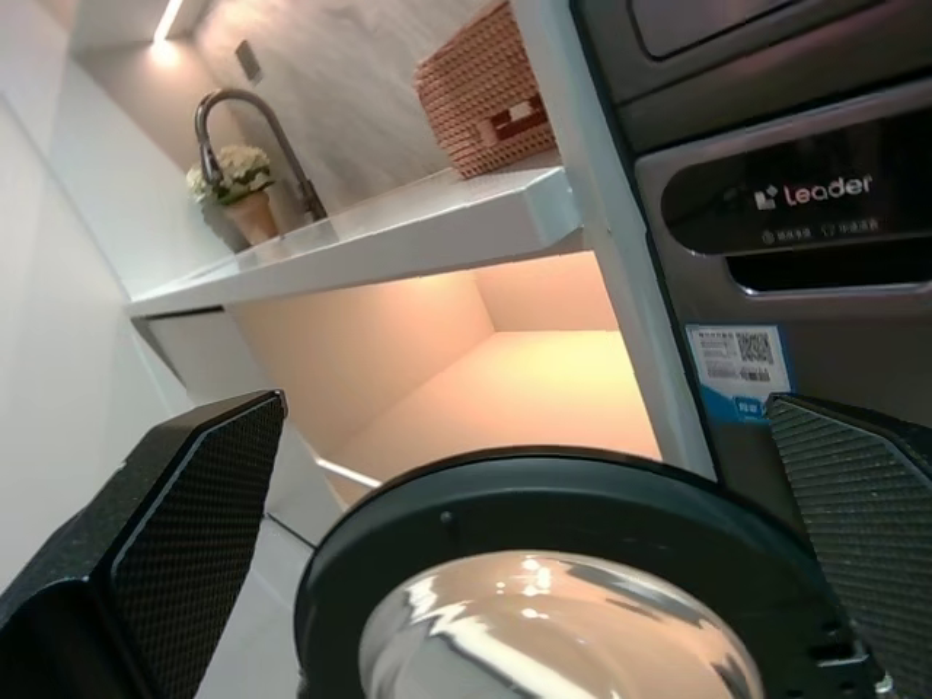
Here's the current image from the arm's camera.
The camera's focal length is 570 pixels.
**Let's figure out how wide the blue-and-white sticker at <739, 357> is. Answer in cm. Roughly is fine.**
about 6 cm

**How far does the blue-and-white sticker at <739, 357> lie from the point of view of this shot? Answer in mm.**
about 342 mm

